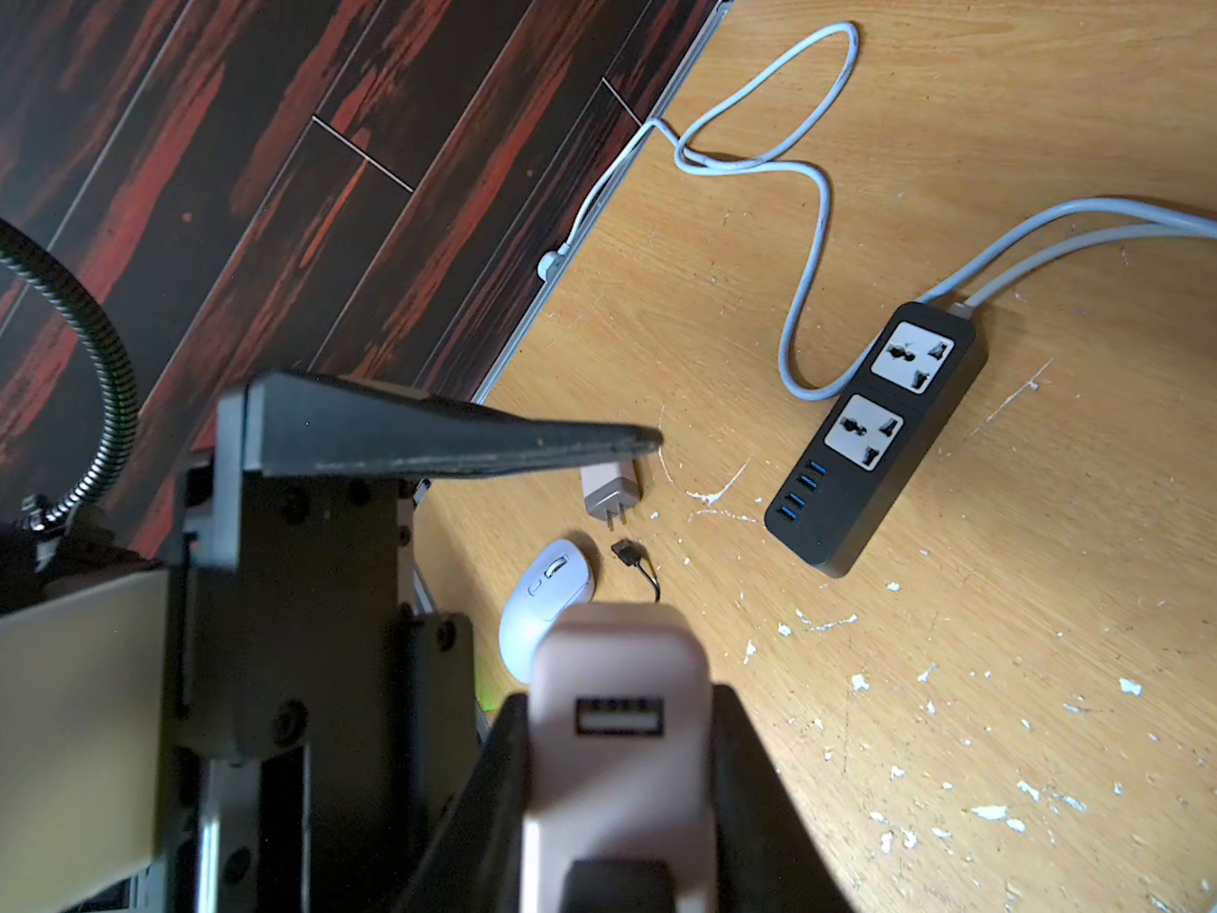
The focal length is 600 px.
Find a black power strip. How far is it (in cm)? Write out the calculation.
Location: (893, 408)
Edges: (797, 554), (955, 314)
Apparent size = sqrt((955 - 797)^2 + (554 - 314)^2) = 287 px
Real size ≈ 15.7 cm
Distance from the camera = focal length * real size / apparent size = 600 * 15.7 / 287 = 32.8 cm
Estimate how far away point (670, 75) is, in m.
0.743
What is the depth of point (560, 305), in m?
0.647
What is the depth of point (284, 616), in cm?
11.6
